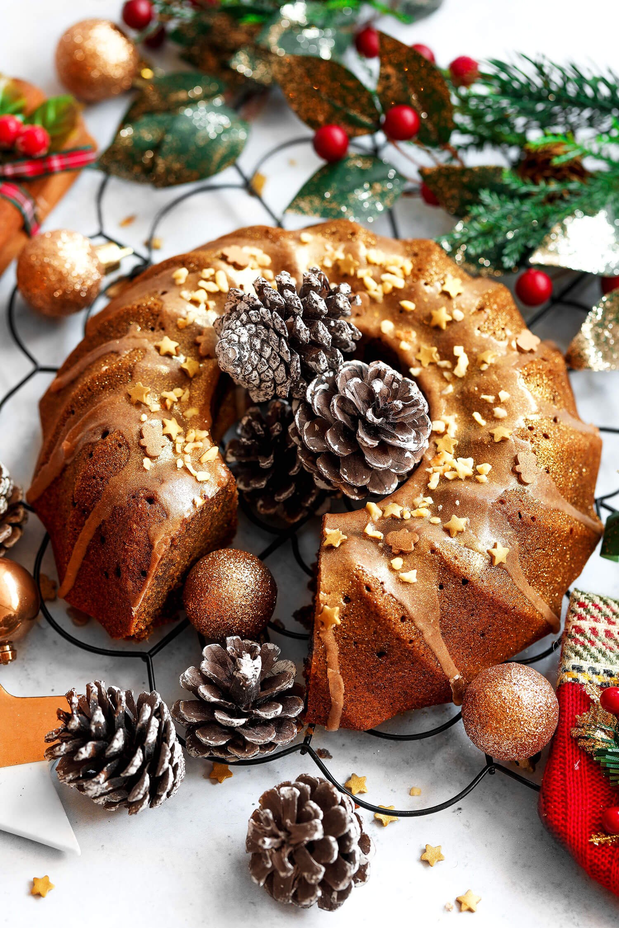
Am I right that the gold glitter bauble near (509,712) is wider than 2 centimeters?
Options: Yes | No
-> Yes
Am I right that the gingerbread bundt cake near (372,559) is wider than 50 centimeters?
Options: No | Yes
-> No
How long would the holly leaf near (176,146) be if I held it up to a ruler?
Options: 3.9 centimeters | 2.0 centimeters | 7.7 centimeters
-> 7.7 centimeters
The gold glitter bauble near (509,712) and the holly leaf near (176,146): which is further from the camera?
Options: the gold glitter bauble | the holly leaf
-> the holly leaf
